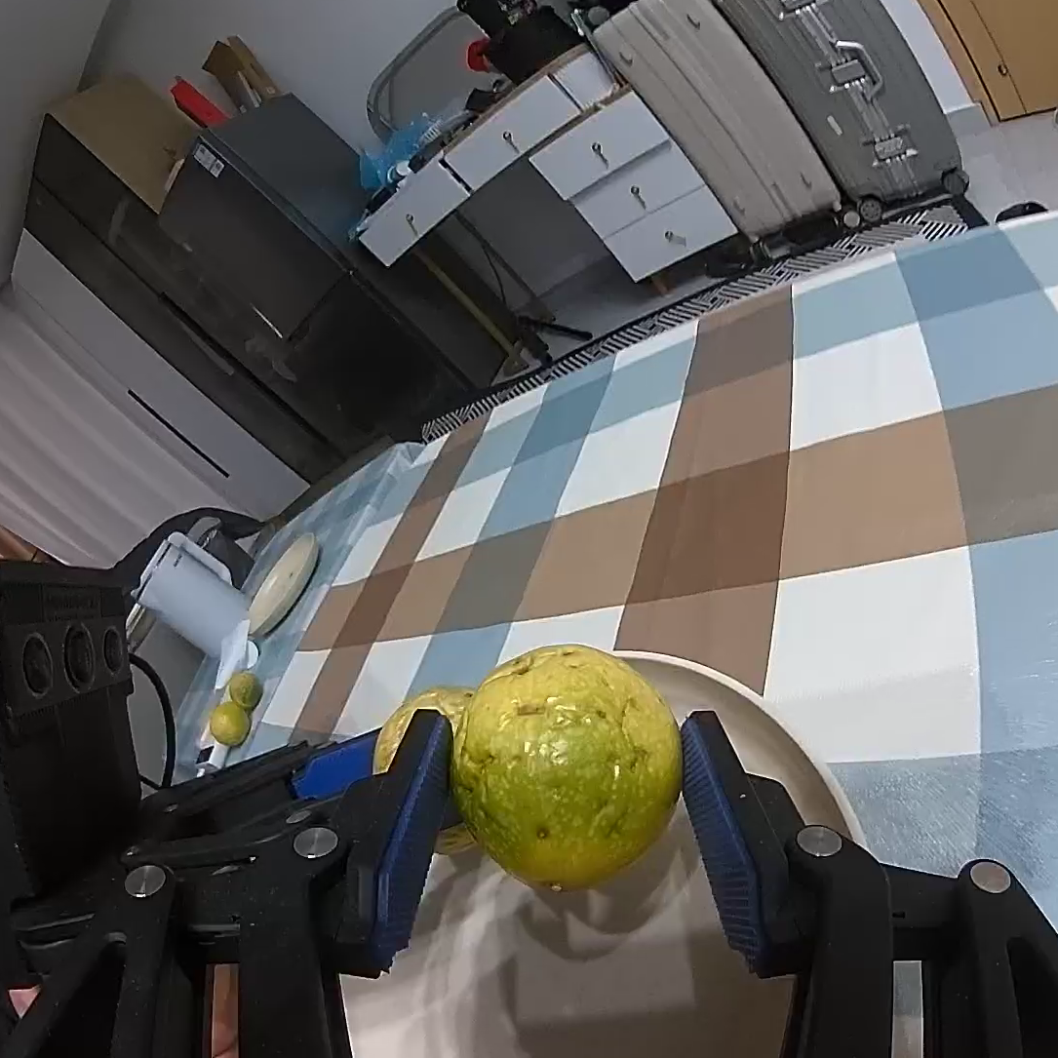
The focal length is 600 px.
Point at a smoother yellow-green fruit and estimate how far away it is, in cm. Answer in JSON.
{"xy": [567, 768], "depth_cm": 10.2}
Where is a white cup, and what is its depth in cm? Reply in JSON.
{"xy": [196, 596], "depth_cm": 101.6}
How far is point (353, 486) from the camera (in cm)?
107.2
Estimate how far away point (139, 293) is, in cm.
222.5
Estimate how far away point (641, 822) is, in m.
0.10
